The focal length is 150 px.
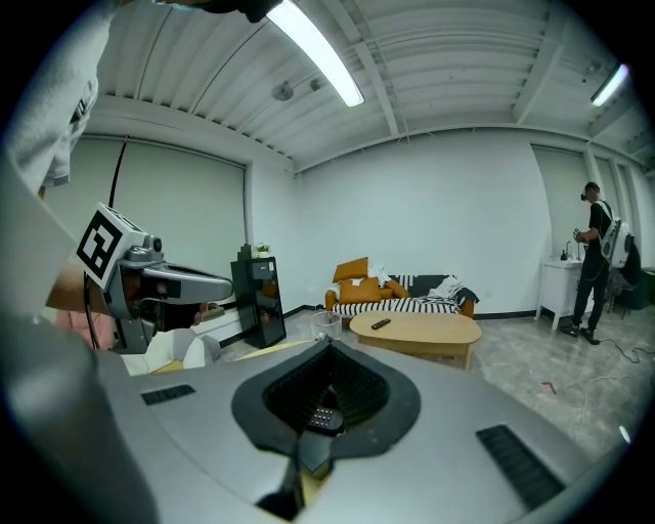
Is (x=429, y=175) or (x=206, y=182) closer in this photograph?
(x=206, y=182)

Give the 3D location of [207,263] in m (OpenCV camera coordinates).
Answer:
(-1.562, -0.012, 1.685)

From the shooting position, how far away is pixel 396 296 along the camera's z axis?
194.4cm

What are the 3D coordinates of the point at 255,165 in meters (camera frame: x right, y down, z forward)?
(-1.159, -1.550, 2.050)

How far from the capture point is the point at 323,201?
2637 millimetres

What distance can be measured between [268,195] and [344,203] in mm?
1244

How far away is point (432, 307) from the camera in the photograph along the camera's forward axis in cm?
146.7

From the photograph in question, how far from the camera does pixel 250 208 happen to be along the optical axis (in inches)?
81.68

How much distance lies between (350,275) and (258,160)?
2293 mm

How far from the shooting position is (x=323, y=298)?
9.228 ft

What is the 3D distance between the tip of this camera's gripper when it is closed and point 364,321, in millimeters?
1249

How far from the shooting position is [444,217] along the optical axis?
1.77 meters

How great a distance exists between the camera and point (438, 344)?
0.80m

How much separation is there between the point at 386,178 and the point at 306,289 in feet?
7.80

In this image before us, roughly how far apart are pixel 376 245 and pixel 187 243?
100.00 inches

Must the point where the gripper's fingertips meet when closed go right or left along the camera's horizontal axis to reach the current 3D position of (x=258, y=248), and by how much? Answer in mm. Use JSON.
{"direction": "left", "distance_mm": 799}

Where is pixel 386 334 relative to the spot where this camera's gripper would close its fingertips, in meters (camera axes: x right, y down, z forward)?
(0.408, 0.441, 0.905)

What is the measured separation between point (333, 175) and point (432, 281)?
7.597 ft

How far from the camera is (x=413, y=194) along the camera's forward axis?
1.94m

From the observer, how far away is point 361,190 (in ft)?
7.55

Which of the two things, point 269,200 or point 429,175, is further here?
point 269,200

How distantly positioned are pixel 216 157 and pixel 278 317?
2.40m

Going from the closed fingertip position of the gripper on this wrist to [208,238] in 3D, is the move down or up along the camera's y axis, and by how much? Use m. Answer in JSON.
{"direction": "up", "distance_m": 0.383}

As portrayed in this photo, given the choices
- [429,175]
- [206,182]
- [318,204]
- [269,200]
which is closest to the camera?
[206,182]

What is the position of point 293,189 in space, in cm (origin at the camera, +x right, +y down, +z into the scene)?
(-69.7, -143.0, 276.6)

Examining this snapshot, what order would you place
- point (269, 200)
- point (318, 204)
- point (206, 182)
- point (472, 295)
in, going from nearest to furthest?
1. point (472, 295)
2. point (206, 182)
3. point (269, 200)
4. point (318, 204)

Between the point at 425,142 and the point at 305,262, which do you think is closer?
the point at 425,142
